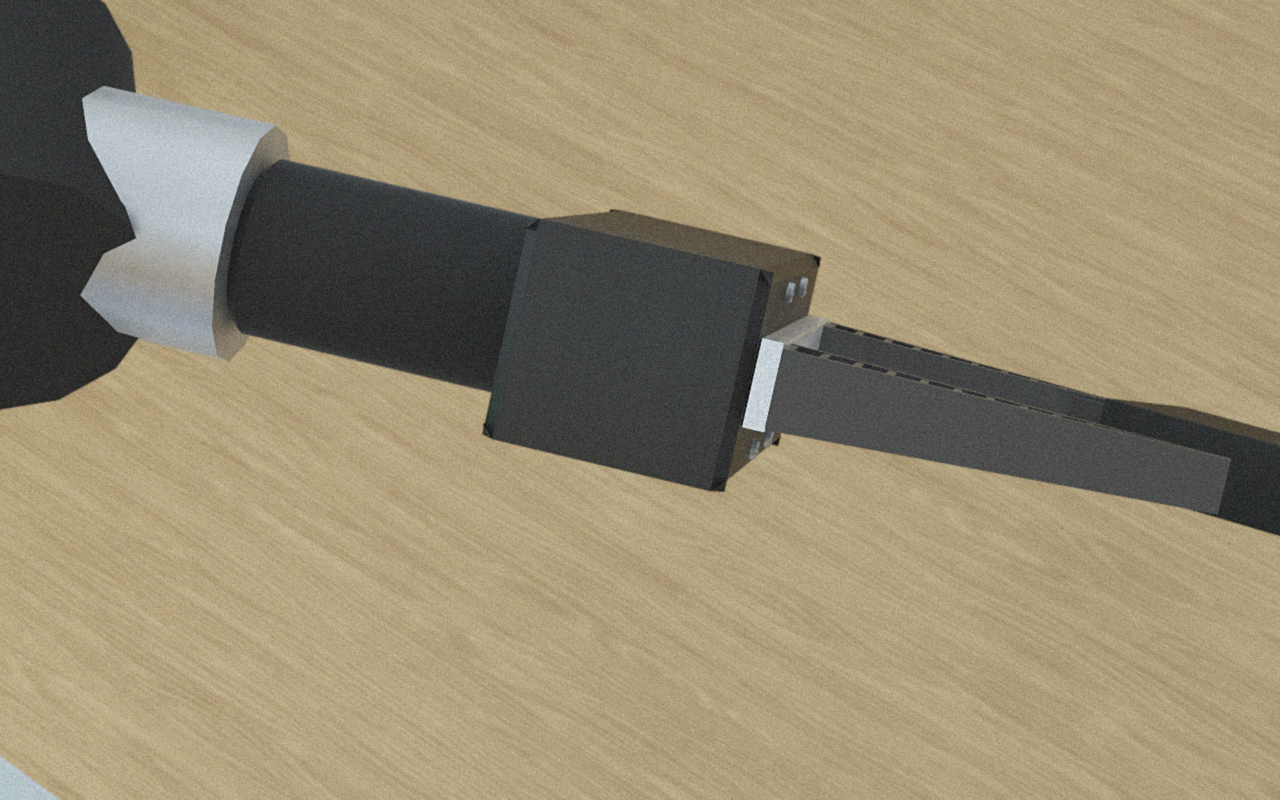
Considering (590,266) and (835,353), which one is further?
(835,353)

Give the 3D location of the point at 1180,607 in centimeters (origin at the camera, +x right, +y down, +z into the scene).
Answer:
(35.2, 13.5, 219.0)

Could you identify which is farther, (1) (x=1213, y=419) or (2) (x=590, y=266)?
(1) (x=1213, y=419)

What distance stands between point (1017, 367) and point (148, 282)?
158.1cm

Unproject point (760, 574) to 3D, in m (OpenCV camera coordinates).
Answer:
(0.080, 0.116, 2.228)

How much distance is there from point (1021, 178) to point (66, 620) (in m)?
0.774

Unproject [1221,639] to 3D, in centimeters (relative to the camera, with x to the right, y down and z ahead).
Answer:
(37.5, 15.4, 216.9)

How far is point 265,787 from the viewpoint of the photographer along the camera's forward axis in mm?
2125

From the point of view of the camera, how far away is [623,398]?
76.3 cm

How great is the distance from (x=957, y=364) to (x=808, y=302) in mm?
44

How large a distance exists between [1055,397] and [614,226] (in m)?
0.132

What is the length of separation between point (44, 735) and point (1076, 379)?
2.443 ft

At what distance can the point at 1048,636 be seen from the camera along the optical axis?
2178 millimetres

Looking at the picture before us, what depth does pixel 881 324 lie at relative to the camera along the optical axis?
7.831 feet

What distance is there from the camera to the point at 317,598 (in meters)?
2.234

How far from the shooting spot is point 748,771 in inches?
83.23

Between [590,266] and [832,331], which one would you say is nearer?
[590,266]

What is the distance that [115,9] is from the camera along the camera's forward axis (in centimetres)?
268.0

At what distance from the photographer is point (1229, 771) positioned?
2.095 meters

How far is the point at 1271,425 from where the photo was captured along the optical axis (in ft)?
7.542

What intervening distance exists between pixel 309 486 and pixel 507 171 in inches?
13.40
